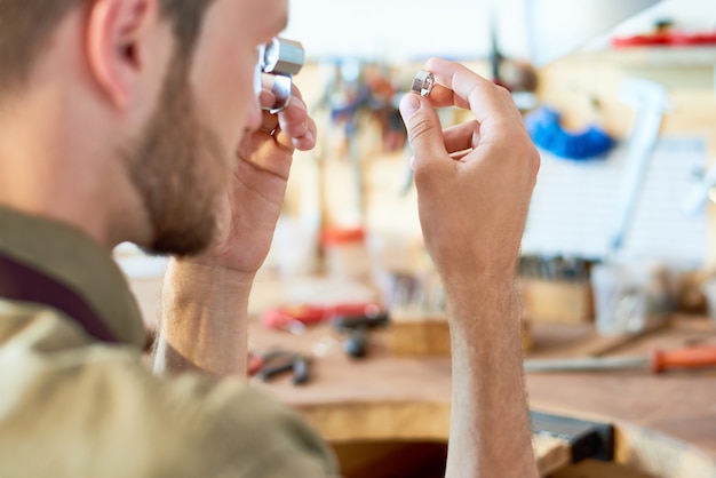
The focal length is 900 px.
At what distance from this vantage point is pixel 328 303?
6.46ft

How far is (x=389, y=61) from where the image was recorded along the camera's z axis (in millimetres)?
2357

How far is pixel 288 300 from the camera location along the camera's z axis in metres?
2.07

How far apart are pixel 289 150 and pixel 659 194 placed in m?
1.14

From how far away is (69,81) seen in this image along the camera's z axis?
0.56 meters

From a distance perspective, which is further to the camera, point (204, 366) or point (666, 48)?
point (666, 48)

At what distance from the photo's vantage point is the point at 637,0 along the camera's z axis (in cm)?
106

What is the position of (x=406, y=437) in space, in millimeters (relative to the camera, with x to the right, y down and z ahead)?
(75, 307, 1392)

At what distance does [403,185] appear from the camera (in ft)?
7.73

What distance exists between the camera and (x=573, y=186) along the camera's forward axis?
2059mm

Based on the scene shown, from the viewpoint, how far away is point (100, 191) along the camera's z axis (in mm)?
573

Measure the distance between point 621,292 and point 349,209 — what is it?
906 millimetres

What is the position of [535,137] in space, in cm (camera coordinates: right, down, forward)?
(41, -23, 205)

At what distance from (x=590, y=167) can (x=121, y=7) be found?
1.61 m

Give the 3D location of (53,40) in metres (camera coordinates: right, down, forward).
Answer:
(-0.19, -0.12, 0.56)

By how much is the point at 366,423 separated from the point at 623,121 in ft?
3.17

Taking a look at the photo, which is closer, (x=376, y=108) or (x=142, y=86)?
(x=142, y=86)

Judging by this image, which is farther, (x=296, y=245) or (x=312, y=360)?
(x=296, y=245)

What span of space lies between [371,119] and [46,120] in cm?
181

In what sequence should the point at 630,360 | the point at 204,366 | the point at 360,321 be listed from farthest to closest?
the point at 360,321, the point at 630,360, the point at 204,366

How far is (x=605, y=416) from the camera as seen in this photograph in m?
1.26

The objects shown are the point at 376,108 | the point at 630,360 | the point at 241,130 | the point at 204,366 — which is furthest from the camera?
the point at 376,108

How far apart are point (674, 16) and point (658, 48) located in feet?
0.41
